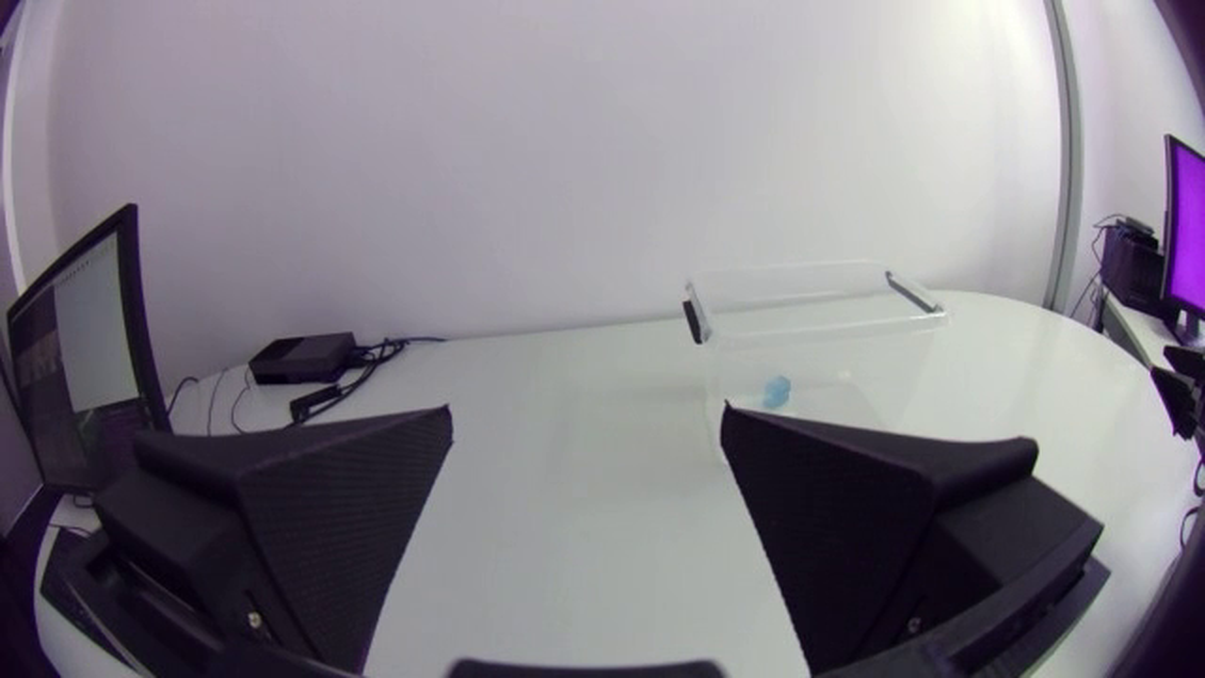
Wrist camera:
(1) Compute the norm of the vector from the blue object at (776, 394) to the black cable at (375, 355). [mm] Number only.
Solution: 738
